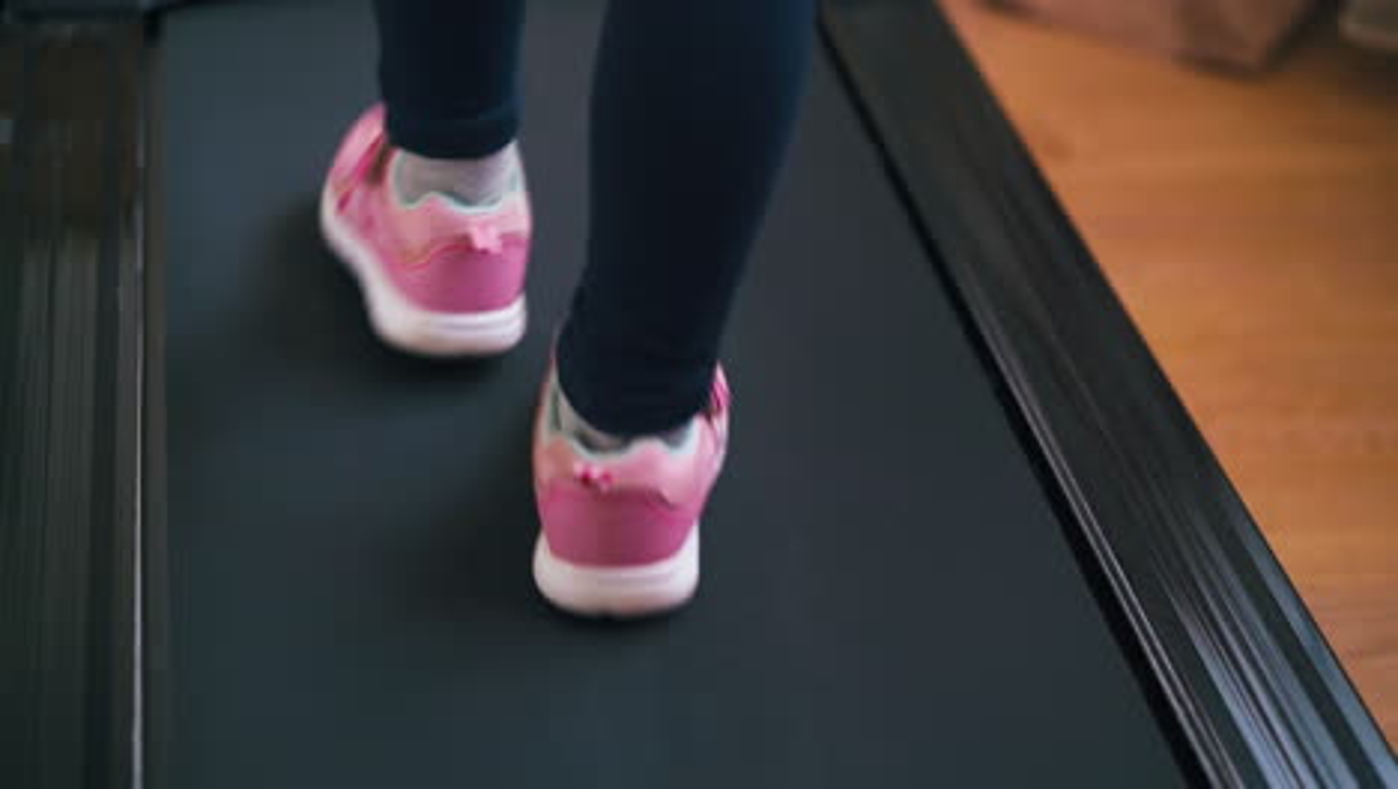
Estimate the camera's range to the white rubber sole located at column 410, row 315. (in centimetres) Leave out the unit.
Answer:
102.8
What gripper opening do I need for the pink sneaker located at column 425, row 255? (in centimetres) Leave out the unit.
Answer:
9.4
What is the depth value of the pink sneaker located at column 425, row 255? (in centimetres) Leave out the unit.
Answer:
100.7
